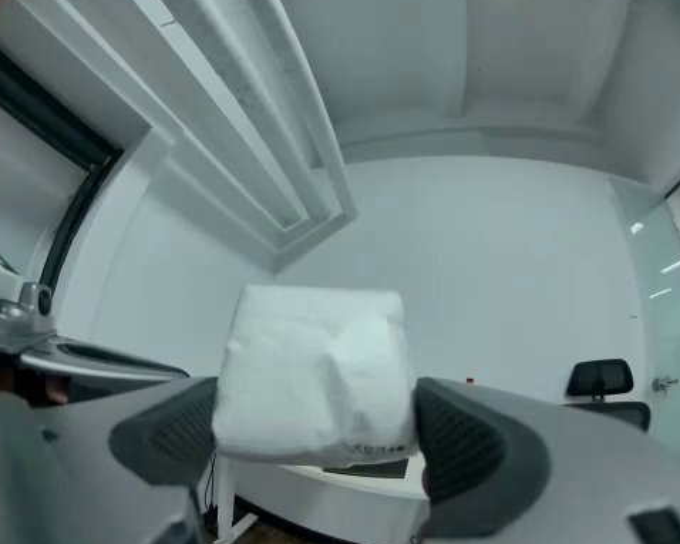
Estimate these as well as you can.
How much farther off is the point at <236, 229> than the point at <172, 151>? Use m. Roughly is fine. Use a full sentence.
The additional distance from the camera to the point at <236, 229>, beyond the point at <172, 151>, is 0.40 meters.
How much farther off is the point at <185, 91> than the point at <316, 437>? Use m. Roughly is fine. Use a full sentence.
The additional distance from the camera to the point at <185, 91>, beyond the point at <316, 437>, is 0.54 meters.
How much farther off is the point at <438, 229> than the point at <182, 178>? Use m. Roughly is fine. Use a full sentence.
The additional distance from the camera to the point at <438, 229>, beyond the point at <182, 178>, is 0.48 meters.
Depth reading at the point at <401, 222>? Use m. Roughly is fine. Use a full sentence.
Along the camera's viewing axis, the point at <401, 222> is 1.29 meters out.
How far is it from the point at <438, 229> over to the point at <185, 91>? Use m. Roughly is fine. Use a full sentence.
A straight line from the point at <438, 229> to the point at <185, 91> would be 1.45 meters long.
